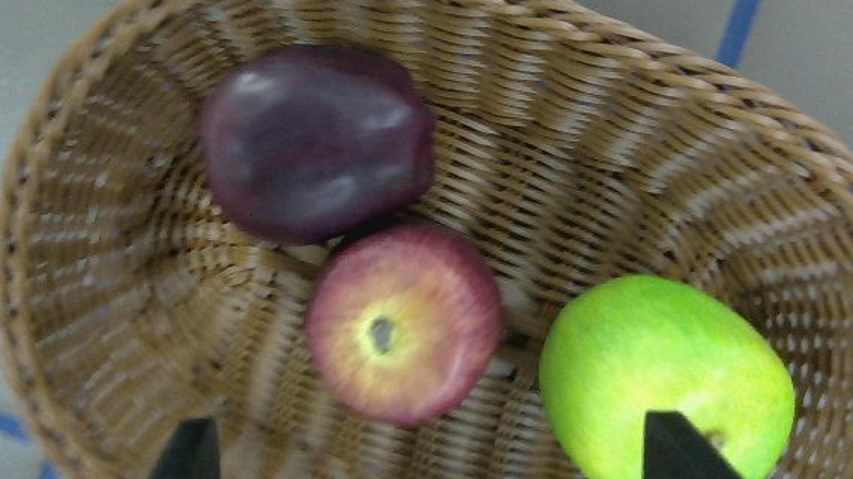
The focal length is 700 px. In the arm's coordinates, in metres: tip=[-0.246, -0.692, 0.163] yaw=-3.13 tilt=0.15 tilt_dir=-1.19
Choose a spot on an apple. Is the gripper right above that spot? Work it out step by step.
Apple: at (645, 344)
Going straight down, the gripper lands at: (424, 351)
Error right in the picture ≈ 0.076 m
Error up in the picture ≈ 0.002 m
Picture right, in the arm's axes = (cos(yaw), sin(yaw)) = (cos(-3.13), sin(-3.13)) = (-1.000, -0.012)
Picture up, in the arm's axes = (-sin(yaw), cos(yaw)) = (0.012, -1.000)
Move = error right × picture right + error up × picture up = 0.076 × (-1.000, -0.012) + 0.002 × (0.012, -1.000) = (-0.076, -0.003) m
Target = tip + move = (-0.246, -0.692) + (-0.076, -0.003) = (-0.322, -0.695) m
Length of the move = √((-0.076)² + (-0.003)²) = 0.076 m
Lined up (within 0.02 m)? 0.076 ≥ 0.02, so no
